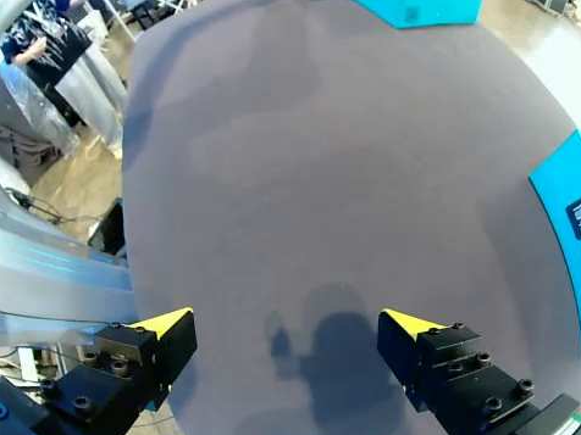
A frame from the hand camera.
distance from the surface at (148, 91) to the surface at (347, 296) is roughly 59.1 centimetres
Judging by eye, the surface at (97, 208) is 141.4 centimetres from the camera.
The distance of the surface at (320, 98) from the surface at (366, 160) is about 13.6 centimetres.
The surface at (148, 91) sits 48.3 centimetres from the camera.
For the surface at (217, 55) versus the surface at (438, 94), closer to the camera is the surface at (438, 94).
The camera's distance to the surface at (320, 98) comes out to 38.1 centimetres.
